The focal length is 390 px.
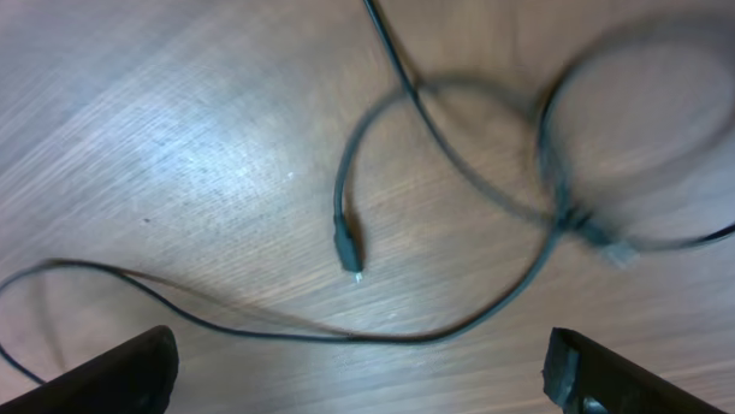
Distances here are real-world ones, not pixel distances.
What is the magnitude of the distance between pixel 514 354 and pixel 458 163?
4.70 inches

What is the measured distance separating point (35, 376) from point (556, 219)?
0.423 m

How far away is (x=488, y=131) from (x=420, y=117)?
0.105ft

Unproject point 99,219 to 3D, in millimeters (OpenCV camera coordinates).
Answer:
(-171, 8, 246)

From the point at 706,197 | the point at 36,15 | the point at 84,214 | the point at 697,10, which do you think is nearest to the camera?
the point at 697,10

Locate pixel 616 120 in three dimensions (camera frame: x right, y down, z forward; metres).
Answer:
(0.107, -0.037, 0.166)

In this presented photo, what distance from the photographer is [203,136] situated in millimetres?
207

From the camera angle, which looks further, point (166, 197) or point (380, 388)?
point (380, 388)

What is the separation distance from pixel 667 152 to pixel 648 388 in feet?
0.462

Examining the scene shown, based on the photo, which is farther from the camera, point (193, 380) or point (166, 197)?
point (193, 380)

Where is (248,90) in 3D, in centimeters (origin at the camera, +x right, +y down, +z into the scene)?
(-5.9, -5.8, 19.3)

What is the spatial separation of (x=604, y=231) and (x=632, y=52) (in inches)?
3.17

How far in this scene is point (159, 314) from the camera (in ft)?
0.884

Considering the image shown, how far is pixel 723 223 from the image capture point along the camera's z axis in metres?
0.174

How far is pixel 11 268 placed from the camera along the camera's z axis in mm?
281

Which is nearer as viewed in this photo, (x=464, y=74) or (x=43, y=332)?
(x=464, y=74)

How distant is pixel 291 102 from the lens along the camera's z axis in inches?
7.50

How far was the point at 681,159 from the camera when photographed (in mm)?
167

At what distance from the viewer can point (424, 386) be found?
247 millimetres

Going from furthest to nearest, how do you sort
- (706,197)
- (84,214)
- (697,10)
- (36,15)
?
(84,214) → (36,15) → (706,197) → (697,10)

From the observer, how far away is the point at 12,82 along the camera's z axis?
0.218 metres

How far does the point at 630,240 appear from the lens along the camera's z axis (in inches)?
7.28

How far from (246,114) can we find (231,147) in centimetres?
2.0
